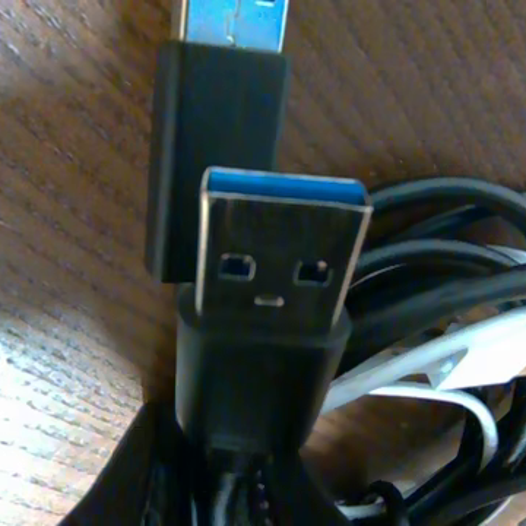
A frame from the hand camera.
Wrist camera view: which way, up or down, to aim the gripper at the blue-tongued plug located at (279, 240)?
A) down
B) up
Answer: B
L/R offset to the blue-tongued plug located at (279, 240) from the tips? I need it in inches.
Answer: 0.3 inches to the right.
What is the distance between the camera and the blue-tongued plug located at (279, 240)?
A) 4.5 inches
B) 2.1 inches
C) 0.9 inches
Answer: B
